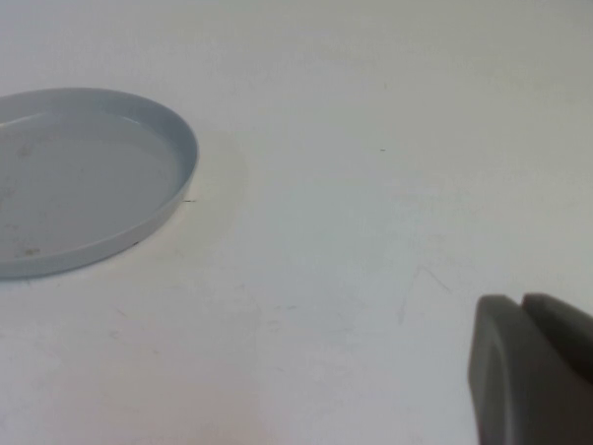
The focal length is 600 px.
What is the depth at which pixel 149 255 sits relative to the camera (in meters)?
0.329

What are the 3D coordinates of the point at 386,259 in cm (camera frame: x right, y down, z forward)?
(5.0, 2.1, 33.4)

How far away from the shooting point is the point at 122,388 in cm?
26.3

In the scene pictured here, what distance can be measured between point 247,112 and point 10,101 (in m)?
0.166

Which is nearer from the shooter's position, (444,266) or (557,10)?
(444,266)

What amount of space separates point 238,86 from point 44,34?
0.666ft

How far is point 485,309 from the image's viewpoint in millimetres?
115

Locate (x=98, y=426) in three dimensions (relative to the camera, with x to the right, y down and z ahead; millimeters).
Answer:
(-82, 85, 248)

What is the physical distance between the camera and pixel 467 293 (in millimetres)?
315

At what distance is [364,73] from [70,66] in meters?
0.247

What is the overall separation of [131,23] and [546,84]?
382 millimetres

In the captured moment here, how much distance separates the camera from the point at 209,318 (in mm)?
296

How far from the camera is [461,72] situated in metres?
0.521

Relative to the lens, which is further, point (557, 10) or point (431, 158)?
point (557, 10)

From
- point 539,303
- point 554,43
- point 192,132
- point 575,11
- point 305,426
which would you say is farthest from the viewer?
point 575,11

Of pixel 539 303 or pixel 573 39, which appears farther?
pixel 573 39

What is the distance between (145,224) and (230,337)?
86mm

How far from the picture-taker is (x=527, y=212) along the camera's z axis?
372 mm

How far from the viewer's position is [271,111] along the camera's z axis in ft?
1.502

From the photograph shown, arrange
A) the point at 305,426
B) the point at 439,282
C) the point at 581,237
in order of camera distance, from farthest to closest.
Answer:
the point at 581,237, the point at 439,282, the point at 305,426

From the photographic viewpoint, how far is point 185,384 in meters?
0.266

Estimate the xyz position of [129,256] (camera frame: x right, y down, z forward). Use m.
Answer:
(-0.091, 0.019, 0.328)

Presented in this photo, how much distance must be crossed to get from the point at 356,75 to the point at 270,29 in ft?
0.397
